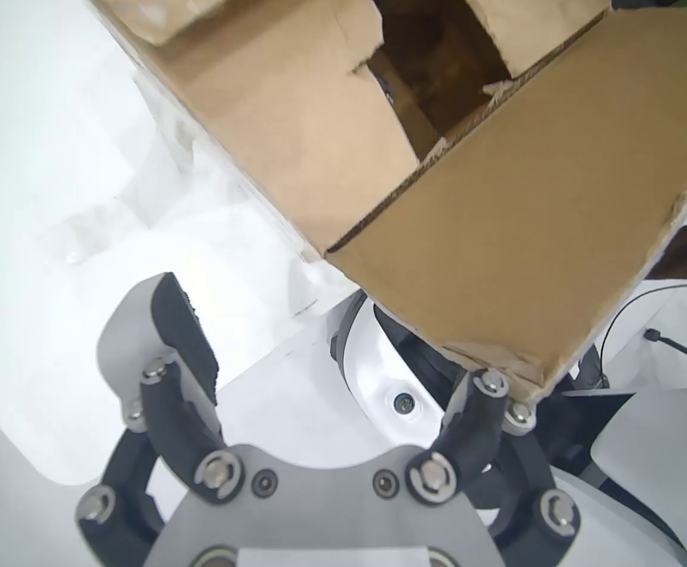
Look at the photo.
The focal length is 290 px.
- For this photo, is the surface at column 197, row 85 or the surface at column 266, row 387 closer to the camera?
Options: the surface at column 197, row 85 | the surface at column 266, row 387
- the surface at column 197, row 85
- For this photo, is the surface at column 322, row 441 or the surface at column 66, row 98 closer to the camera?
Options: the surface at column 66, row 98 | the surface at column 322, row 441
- the surface at column 66, row 98
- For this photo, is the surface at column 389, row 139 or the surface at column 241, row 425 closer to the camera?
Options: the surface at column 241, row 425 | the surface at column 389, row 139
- the surface at column 389, row 139
